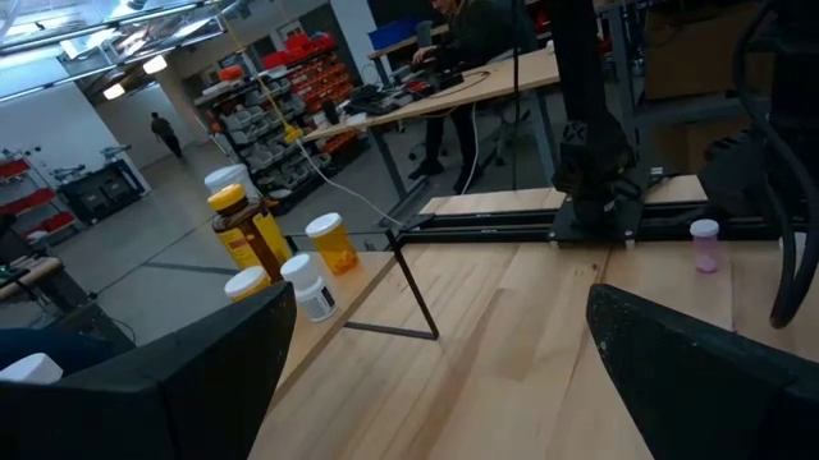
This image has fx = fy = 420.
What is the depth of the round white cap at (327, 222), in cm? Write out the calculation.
Real size ≈ 4.6 cm
Edge pixels: (306, 233), (341, 216)
Apparent size = √((341 - 306)² + (233 - 216)²) = 39 px
Distance = focal length · real size / apparent size = 420 · 4.6 / 39 = 49.5 cm
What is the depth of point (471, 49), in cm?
276.5
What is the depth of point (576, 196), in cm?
61.3
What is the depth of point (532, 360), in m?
0.486
